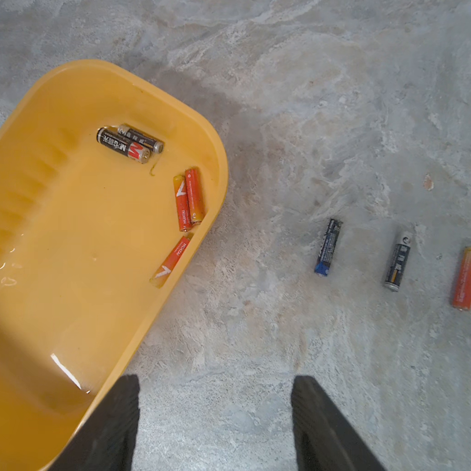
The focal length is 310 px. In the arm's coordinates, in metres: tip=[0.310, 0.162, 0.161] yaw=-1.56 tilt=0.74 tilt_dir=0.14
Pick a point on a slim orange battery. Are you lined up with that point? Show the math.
Slim orange battery: pixel (180, 192)
Going straight down, the gripper lands at: (239, 336)
Offset right in the picture: about -0.048 m
Offset up in the picture: about 0.107 m
Picture right, in the arm's axes = (cos(yaw), sin(yaw)) = (cos(-1.56), sin(-1.56)) = (0.011, -1.000)
Picture up, in the arm's axes = (-sin(yaw), cos(yaw)) = (1.000, 0.011)
Move = offset right * picture right + offset up * picture up = -0.048 * (0.011, -1.000) + 0.107 * (1.000, 0.011) = (0.106, 0.049) m
Goal = tip + move = (0.310, 0.162) + (0.106, 0.049) = (0.416, 0.211) m
Distance to move = sqrt(0.106^2 + 0.049^2) = 0.117 m
Lined up (within 0.02 m)? 0.117 >= 0.02, so no
